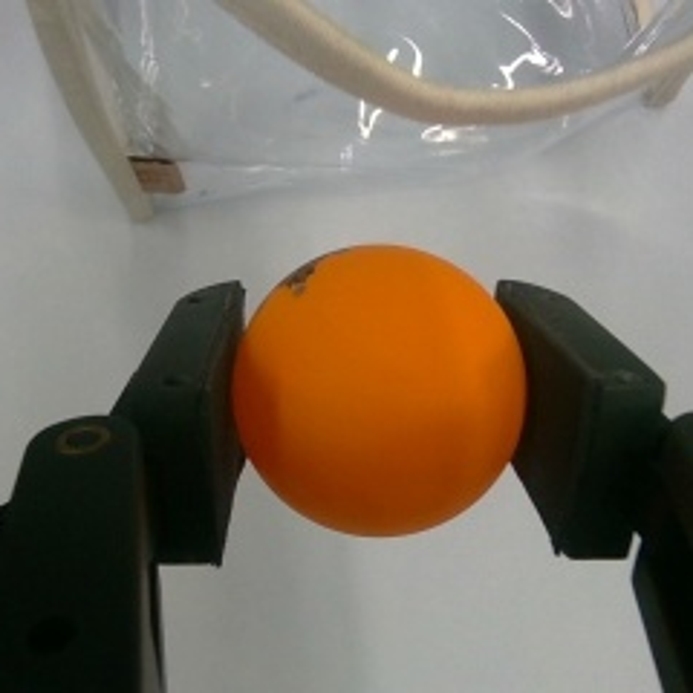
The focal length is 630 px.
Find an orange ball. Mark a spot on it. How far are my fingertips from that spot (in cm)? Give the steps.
Where the fingertips would meet: at (374, 382), depth: about 11.2 cm
Orange ball: at (379, 371), depth: about 8.3 cm
Ahead = object depth - fingertip depth = 8.3 - 11.2 = -2.9 cm
Right of the fingertips: about -0.2 cm
Down from the fingertips: about -0.3 cm
Straight-line distance = sqrt(ahead^2 + right^2 + down^2) = sqrt((-2.9)^2 + (-0.2)^2 + (-0.3)^2) = 2.9 cm
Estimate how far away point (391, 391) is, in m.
0.08
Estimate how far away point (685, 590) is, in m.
0.07
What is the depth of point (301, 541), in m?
0.29
